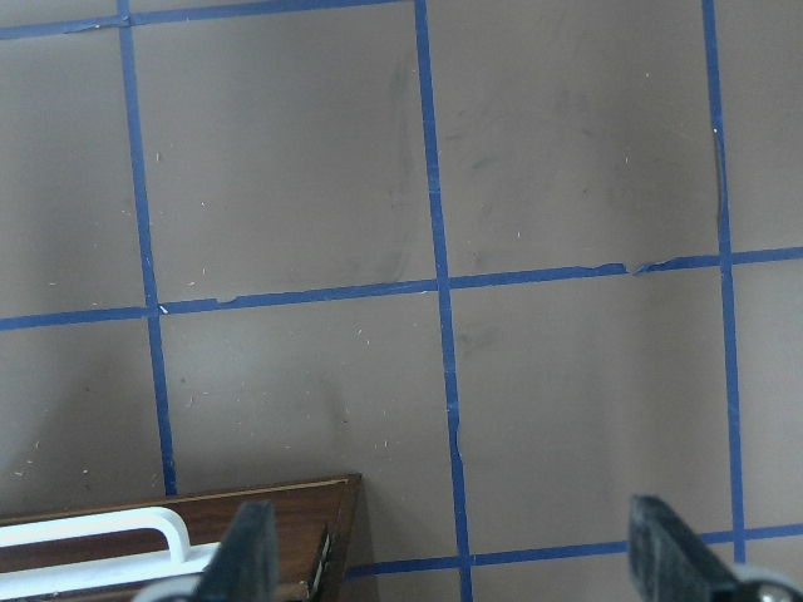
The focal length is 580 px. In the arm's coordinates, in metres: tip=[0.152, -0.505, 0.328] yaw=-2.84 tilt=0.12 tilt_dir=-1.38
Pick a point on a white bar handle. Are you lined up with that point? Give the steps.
White bar handle: at (159, 519)
Spot straight below the gripper: (417, 376)
Error right in the image ≈ -0.168 m
Error up in the image ≈ -0.072 m
Image right, in the arm's axes = (cos(yaw), sin(yaw)) = (cos(-2.84), sin(-2.84)) = (-0.955, -0.297)
Image up, in the arm's axes = (-sin(yaw), cos(yaw)) = (0.297, -0.955)
Move = error right * image right + error up * image up = -0.168 * (-0.955, -0.297) + (-0.072) * (0.297, -0.955) = (0.139, 0.119) m
Target = tip + move = (0.152, -0.505) + (0.139, 0.119) = (0.291, -0.386) m
Length of the move = sqrt(0.139^2 + 0.119^2) = 0.183 m
Lined up (within 0.02 m)? 0.183 >= 0.02, so no
